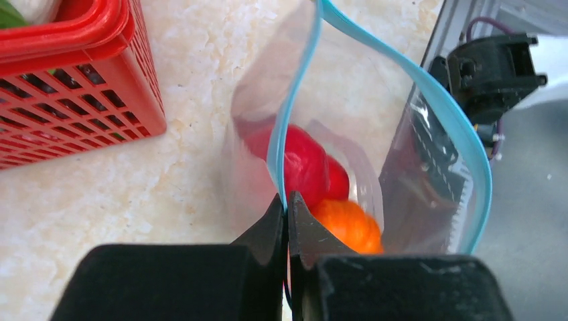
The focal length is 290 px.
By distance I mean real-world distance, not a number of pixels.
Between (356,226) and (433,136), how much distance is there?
0.921ft

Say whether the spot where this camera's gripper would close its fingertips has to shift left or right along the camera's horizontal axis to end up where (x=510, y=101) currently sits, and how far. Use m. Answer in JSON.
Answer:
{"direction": "right", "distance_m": 0.235}

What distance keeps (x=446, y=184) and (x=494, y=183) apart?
7.8 centimetres

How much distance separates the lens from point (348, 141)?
1.329 ft

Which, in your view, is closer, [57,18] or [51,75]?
[51,75]

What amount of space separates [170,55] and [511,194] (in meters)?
0.528

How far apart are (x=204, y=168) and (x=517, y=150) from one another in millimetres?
463

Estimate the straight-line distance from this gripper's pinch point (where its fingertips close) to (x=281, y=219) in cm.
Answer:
4.3

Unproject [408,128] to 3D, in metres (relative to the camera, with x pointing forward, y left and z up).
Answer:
(0.423, -0.176, 0.047)

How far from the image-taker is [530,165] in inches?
17.03

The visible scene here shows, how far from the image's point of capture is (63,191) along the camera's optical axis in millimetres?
342

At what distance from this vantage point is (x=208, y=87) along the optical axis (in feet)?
1.310

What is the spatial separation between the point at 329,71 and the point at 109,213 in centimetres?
34.9

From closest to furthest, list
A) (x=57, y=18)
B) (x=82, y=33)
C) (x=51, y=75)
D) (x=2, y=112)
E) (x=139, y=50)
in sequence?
1. (x=82, y=33)
2. (x=51, y=75)
3. (x=2, y=112)
4. (x=139, y=50)
5. (x=57, y=18)

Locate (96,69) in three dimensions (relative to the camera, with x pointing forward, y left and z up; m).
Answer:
(0.188, 0.126, 0.060)

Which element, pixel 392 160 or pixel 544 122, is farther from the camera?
pixel 544 122

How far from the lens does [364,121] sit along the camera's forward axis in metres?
0.420

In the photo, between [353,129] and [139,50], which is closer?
[139,50]

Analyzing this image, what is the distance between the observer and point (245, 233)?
0.302 feet

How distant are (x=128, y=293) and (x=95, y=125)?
30.4cm

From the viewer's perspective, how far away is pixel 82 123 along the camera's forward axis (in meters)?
0.261

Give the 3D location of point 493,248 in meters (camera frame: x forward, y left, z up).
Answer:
(0.393, -0.281, -0.121)

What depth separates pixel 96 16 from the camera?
14.4 centimetres

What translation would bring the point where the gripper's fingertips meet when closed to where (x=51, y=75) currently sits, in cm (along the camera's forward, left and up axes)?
(3.2, 15.0, 7.3)

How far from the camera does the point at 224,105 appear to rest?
1.301 feet

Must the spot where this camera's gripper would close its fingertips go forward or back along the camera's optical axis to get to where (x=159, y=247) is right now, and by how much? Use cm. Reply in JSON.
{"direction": "back", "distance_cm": 11.5}

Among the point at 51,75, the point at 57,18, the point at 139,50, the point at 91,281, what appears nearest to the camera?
the point at 91,281
